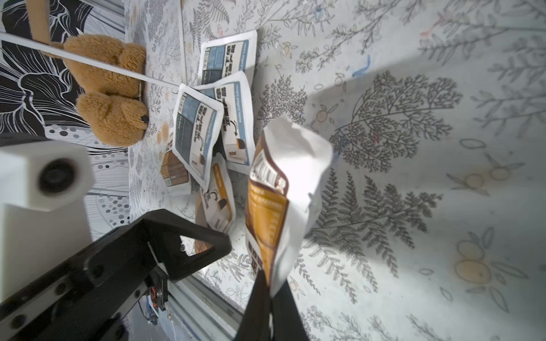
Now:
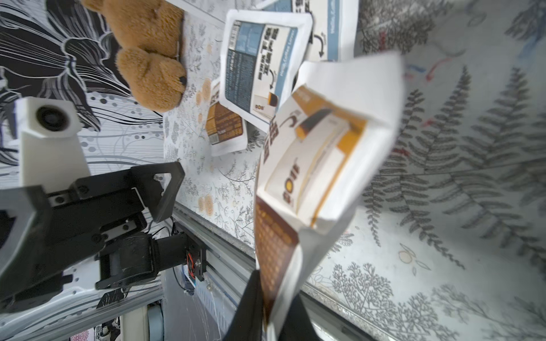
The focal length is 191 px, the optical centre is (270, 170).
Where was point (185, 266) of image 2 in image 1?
[149, 296]
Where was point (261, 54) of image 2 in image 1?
[196, 123]
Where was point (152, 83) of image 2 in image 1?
[113, 123]
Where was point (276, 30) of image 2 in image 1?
[205, 108]
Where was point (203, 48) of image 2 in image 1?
[161, 94]
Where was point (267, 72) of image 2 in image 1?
[199, 137]
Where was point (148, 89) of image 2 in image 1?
[109, 128]
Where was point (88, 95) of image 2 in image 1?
[46, 128]
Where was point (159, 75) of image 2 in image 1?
[121, 115]
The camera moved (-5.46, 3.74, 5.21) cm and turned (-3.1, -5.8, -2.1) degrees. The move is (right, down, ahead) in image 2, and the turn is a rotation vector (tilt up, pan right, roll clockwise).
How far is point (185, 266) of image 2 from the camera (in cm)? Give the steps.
Same point in image 1: (149, 296)
Lens distortion: small, but non-square pixels can throw off triangulation
Depth ≈ 47.5 cm
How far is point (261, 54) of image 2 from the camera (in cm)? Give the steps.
Same point in image 1: (196, 123)
Lens distortion: small, but non-square pixels can throw off triangulation
Depth ≈ 18.4 cm
